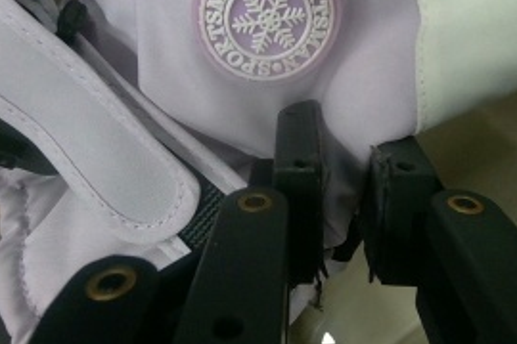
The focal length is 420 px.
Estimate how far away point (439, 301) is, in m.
0.070
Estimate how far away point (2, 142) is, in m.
0.114
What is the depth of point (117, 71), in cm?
9.1
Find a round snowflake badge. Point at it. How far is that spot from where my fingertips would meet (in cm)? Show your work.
Where the fingertips would meet: pixel (327, 144), depth ≈ 11.2 cm
Round snowflake badge: pixel (269, 14), depth ≈ 7.9 cm
Ahead = object depth − fingertip depth = 7.9 − 11.2 = -3.3 cm
Right of the fingertips ≈ -1.4 cm
Down from the fingertips ≈ -2.6 cm
Straight-line distance = √(ahead² + right² + down²) = √((-3.3)² + (-1.4)² + (-2.6)²) = 4.4 cm
